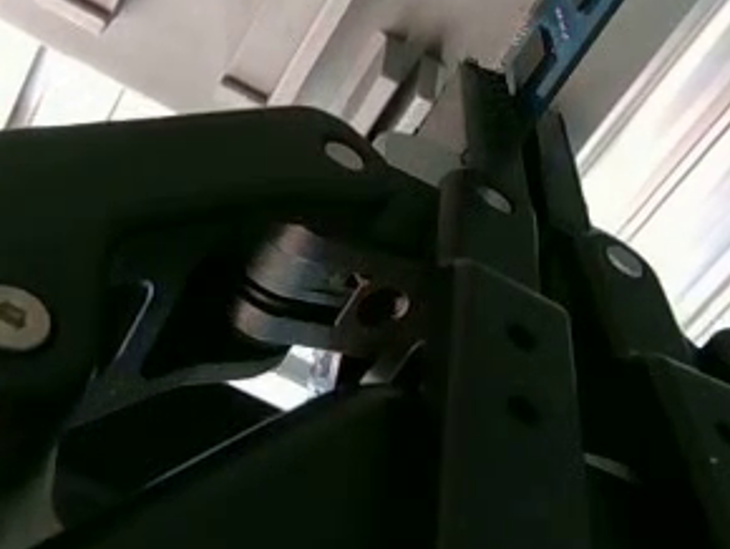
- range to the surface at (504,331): 0.10 m
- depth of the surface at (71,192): 0.09 m
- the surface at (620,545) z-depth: 0.09 m
